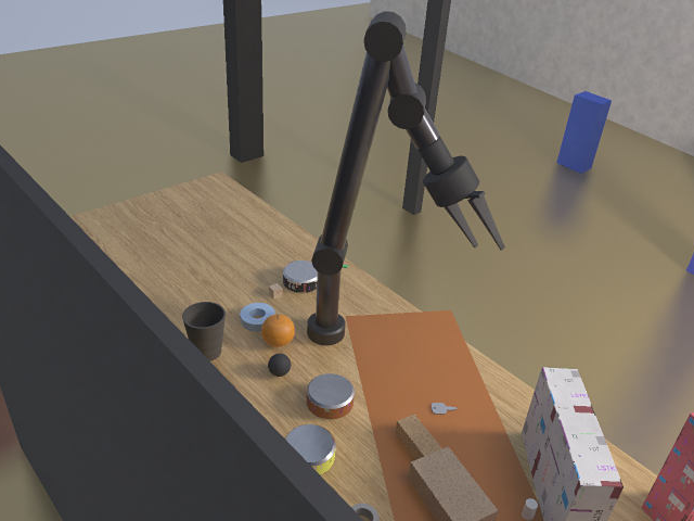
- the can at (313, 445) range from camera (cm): 104
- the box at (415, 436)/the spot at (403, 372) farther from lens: spot at (403, 372)
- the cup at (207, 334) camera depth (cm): 119
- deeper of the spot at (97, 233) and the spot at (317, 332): spot at (97, 233)
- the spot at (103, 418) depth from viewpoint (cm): 88
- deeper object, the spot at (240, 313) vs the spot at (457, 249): spot at (457, 249)
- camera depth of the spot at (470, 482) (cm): 99
